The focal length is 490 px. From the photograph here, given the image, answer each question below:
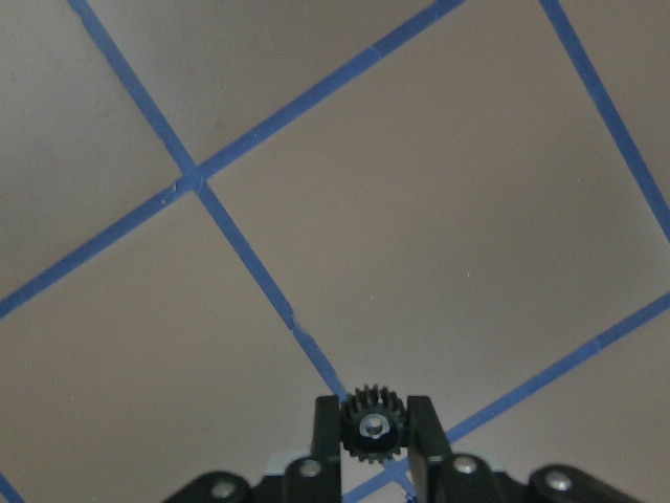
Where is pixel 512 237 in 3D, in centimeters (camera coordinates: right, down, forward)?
(11.2, -1.0, 30.9)

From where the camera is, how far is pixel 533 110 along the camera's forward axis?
0.972 feet

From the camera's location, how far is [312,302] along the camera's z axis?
31.9cm

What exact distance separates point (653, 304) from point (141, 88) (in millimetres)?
353

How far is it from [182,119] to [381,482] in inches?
10.89

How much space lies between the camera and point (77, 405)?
334mm

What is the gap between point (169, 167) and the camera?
30.6 centimetres

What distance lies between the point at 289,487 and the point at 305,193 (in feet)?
0.722

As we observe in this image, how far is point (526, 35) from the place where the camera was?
0.289 m

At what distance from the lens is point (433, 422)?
138mm

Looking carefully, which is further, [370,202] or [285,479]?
[370,202]

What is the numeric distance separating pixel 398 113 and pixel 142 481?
0.305 metres

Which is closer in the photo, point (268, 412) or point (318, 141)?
point (318, 141)

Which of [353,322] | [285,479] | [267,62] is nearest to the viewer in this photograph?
[285,479]

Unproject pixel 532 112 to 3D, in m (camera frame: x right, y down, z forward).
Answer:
(0.120, -0.086, 0.297)

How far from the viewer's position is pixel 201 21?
29.2 centimetres

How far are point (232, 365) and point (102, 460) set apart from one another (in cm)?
11.9

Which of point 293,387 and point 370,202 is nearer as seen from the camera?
point 370,202

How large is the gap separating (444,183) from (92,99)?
225mm

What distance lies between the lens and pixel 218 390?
330 millimetres

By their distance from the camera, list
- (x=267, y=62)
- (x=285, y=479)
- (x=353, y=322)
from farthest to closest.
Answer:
(x=353, y=322) → (x=267, y=62) → (x=285, y=479)

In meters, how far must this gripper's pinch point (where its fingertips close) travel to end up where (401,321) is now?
0.163

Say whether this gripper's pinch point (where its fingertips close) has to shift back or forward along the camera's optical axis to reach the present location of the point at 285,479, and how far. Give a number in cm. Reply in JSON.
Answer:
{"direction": "back", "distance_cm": 5.0}

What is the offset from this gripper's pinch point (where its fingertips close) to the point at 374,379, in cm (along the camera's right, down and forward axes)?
(1.3, 2.7, 16.7)

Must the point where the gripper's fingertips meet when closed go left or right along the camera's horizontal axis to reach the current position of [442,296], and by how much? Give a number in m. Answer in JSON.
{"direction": "right", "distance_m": 0.057}

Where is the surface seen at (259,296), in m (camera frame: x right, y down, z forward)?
(-0.051, 0.028, 0.319)

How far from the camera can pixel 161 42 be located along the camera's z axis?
0.295 meters
